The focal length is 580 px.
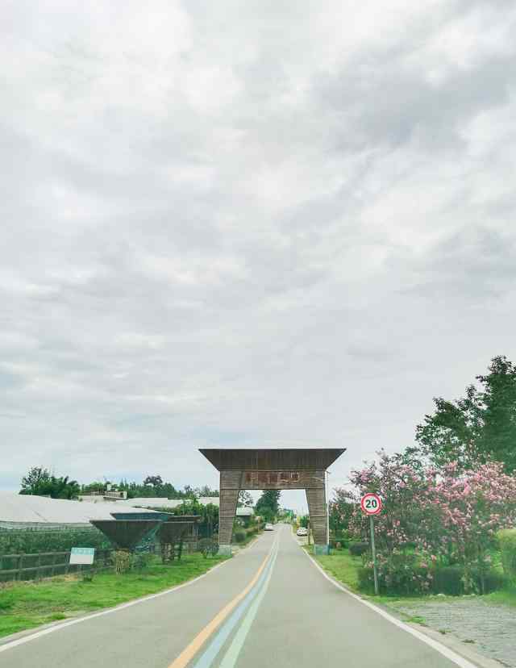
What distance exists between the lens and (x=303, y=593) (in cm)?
1839

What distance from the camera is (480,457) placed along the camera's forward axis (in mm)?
52469

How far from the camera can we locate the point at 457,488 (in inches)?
779

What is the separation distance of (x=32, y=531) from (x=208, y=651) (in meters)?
21.1

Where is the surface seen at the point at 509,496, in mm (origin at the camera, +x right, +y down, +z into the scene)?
(9177, 5917, 21156)

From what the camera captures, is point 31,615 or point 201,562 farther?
point 201,562

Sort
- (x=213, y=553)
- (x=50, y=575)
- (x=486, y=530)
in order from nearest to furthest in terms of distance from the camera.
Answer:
1. (x=486, y=530)
2. (x=50, y=575)
3. (x=213, y=553)

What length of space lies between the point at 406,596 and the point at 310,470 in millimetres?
29814

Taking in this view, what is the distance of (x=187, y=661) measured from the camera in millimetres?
7227

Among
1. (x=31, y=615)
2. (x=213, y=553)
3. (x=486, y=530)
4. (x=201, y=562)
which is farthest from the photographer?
(x=213, y=553)

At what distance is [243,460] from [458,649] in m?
40.0

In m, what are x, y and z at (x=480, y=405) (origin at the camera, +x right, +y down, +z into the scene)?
(23.10, 7.39, 60.19)

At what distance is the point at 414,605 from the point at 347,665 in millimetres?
8302

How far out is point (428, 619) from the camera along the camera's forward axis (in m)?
11.8

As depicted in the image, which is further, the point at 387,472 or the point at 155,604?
the point at 387,472

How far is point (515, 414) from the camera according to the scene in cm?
5222

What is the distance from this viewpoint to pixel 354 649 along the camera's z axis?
8234 mm

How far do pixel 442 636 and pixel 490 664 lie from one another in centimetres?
239

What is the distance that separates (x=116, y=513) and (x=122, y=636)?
31.6 m

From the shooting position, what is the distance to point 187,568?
31.6 m

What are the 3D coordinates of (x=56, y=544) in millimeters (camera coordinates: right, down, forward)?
(-9203, 9607, 26469)

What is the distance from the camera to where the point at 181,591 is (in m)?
19.0

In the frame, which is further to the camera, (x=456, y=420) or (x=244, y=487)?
(x=456, y=420)
